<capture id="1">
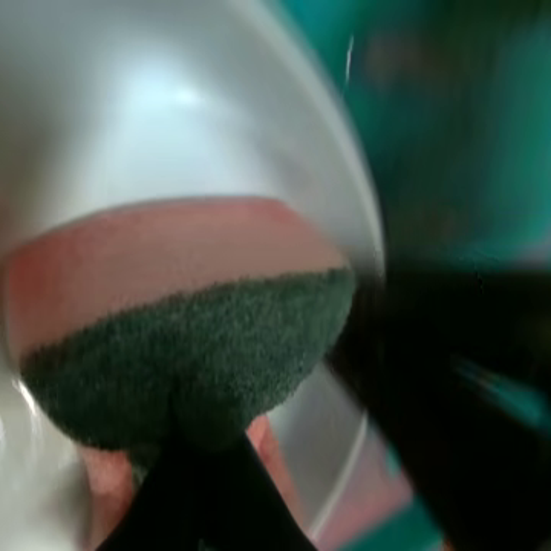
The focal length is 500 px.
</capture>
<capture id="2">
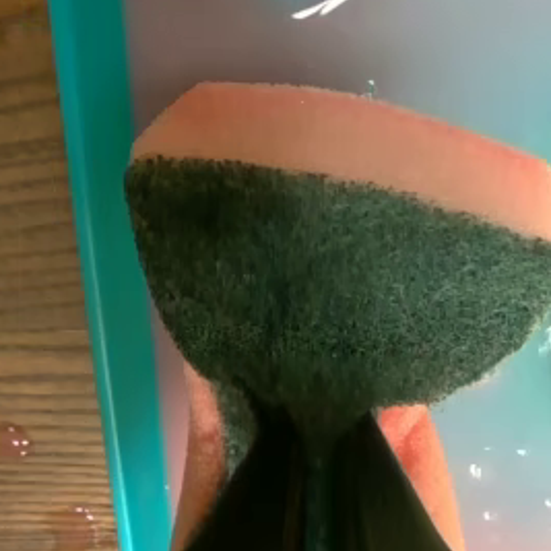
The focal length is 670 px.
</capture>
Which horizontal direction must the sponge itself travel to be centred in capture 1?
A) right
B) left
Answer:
A) right
